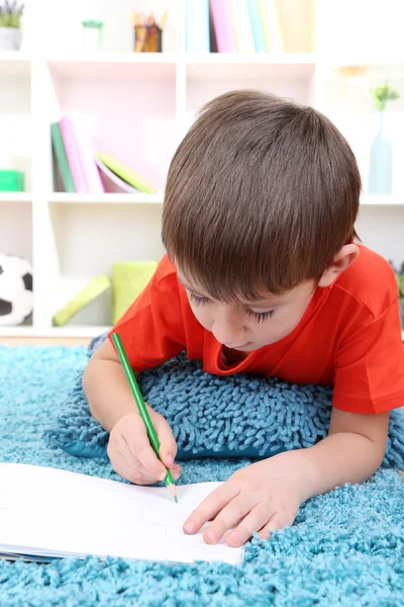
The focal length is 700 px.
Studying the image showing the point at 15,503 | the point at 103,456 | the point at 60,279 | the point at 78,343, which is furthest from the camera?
the point at 60,279

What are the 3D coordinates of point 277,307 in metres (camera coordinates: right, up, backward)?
(0.07, 0.00, -0.67)

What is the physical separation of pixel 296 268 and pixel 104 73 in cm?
179

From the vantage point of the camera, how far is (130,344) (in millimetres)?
945

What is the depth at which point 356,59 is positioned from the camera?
209 cm

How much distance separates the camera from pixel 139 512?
67 cm

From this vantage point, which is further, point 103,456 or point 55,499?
point 103,456

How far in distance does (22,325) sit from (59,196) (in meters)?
0.43

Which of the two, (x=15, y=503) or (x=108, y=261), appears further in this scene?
(x=108, y=261)

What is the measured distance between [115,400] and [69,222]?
155cm

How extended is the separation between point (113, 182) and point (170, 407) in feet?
4.56

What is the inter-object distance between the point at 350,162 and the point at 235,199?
16 centimetres

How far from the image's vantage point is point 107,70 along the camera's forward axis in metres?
2.20

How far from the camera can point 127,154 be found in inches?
91.0

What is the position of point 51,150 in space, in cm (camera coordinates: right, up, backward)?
(-46, 46, -212)

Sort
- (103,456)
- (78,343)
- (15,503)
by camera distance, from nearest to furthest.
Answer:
1. (15,503)
2. (103,456)
3. (78,343)

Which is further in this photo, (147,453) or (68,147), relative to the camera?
(68,147)

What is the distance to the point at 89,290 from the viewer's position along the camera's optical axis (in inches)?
85.4

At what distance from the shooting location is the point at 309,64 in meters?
2.08

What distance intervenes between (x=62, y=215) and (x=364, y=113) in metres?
1.05

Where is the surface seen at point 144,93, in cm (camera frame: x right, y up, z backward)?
(-19, 69, -231)

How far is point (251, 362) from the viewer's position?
904mm

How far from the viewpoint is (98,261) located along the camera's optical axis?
2359mm
